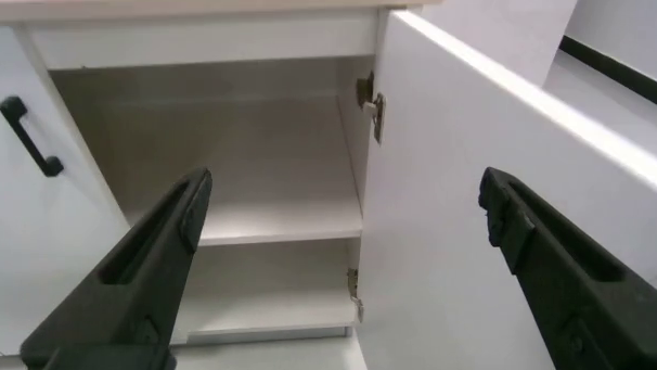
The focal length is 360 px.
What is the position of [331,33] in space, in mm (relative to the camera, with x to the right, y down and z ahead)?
(2, -147, 342)

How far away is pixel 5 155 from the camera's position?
16.31 inches

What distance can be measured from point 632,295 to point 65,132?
49.5 cm

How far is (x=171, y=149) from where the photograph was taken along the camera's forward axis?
732 millimetres

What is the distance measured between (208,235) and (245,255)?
309 mm

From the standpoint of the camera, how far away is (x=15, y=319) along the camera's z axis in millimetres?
655

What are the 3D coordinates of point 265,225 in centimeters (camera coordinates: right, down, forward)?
(-10.6, 6.6, 57.9)

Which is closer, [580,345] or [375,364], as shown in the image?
[580,345]

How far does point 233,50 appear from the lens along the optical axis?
34.6 centimetres

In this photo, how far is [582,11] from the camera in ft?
5.813

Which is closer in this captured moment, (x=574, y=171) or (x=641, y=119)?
(x=574, y=171)

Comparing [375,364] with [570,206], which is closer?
[570,206]

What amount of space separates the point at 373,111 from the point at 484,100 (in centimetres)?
19.3

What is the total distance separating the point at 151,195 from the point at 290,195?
253mm

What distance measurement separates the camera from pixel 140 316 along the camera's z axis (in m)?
0.073

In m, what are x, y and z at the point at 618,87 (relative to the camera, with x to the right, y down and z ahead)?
(1.303, -0.440, 1.598)

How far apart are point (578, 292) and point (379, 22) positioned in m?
0.321

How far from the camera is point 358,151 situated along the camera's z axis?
23.20 inches

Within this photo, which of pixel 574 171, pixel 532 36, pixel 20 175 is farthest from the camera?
pixel 532 36

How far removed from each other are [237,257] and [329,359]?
318 mm

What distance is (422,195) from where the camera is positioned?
1.072 ft

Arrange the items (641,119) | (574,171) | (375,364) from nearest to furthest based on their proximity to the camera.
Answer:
(574,171)
(375,364)
(641,119)

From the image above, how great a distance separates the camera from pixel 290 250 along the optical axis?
859mm
